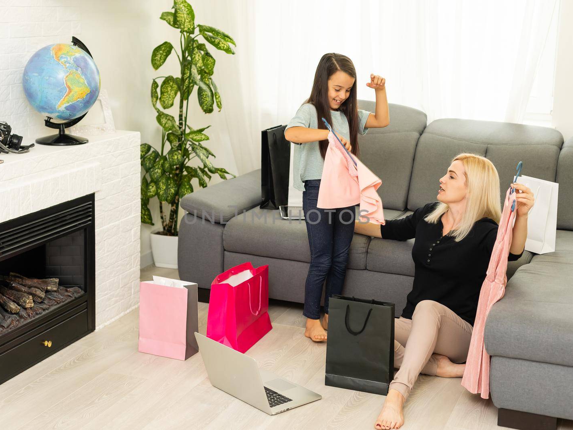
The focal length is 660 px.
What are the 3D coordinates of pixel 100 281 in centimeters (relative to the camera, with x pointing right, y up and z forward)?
(-84, -30, 294)

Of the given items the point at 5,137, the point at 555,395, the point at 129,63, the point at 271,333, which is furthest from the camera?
the point at 129,63

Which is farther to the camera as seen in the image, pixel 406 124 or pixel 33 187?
pixel 406 124

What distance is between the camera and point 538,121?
3637mm

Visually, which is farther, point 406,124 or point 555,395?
point 406,124

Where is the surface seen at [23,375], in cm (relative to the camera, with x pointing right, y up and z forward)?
(-101, -62, 250)

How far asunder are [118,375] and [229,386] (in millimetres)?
469

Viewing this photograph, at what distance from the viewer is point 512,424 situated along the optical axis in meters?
2.20

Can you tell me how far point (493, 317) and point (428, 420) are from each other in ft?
1.40

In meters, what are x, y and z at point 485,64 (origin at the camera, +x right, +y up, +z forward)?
(1.07, 0.81, 3.53)

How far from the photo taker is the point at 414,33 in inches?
141

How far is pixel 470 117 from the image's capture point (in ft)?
11.9

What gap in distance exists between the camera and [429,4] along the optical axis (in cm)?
351

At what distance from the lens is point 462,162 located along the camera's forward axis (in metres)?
2.48

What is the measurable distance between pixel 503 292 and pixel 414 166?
123 cm

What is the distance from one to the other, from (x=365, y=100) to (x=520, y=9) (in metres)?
0.91

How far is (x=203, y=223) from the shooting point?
3.19 metres

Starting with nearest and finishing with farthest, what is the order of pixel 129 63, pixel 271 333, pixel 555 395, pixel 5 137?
pixel 555 395
pixel 5 137
pixel 271 333
pixel 129 63

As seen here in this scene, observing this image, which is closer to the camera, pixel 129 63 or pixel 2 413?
pixel 2 413

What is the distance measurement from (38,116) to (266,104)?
151 centimetres

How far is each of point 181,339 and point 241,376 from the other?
462 millimetres

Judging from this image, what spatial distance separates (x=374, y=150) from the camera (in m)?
3.42

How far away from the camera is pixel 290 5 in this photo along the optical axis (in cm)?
376
